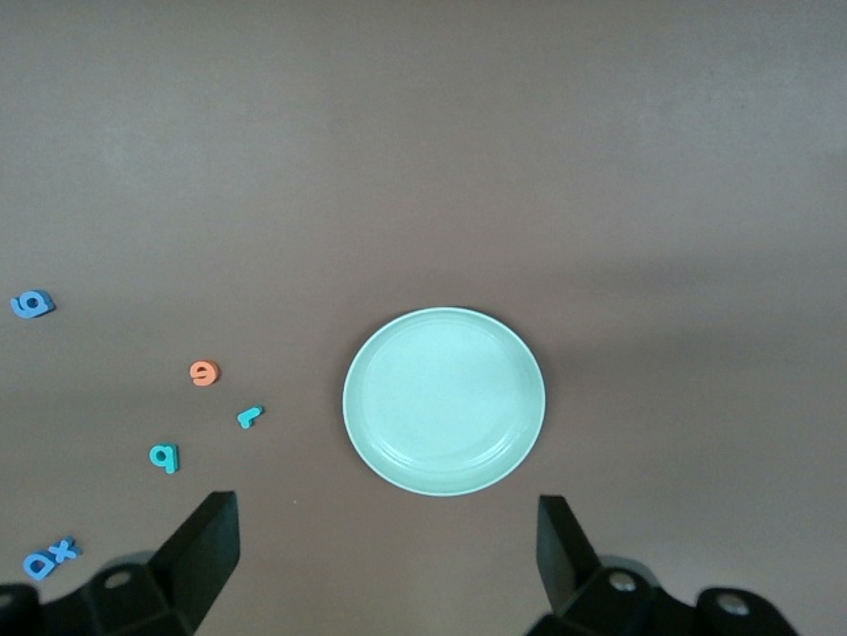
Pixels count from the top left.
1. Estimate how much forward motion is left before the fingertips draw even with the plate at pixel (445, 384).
35.2 centimetres
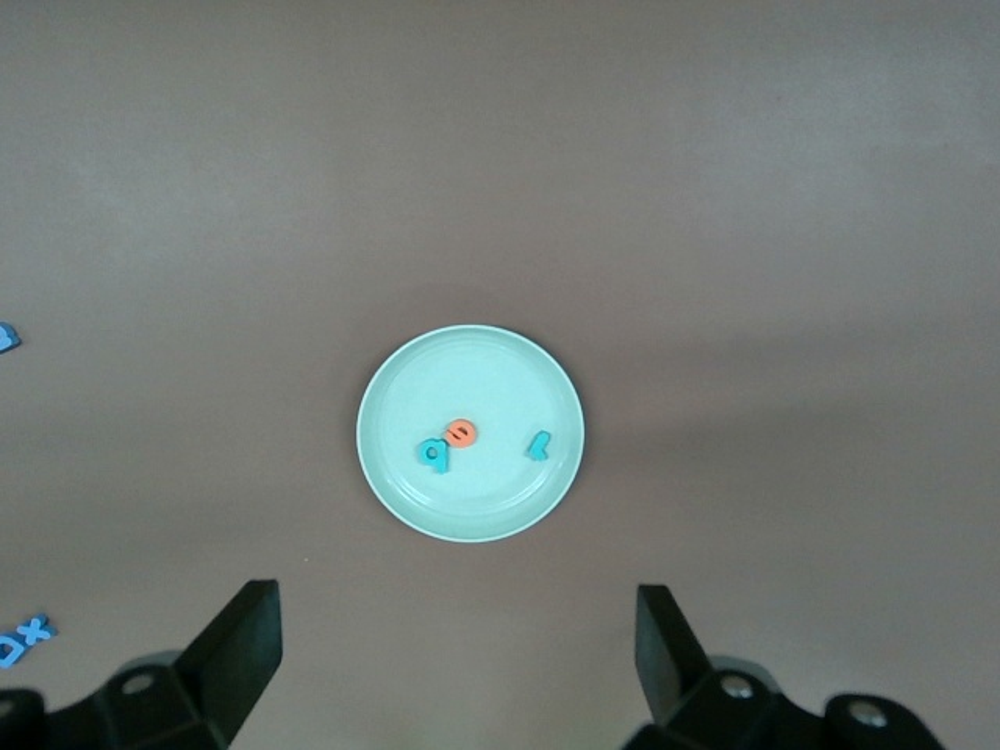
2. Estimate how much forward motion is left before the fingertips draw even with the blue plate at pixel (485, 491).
39.1 centimetres
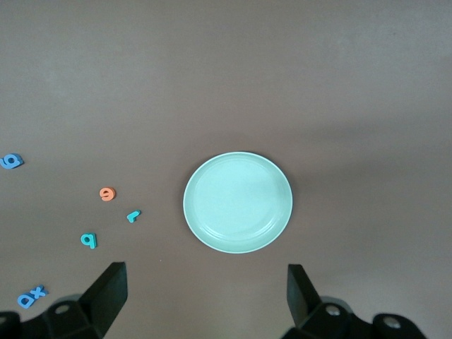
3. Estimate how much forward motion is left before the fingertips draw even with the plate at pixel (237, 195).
34.9 centimetres
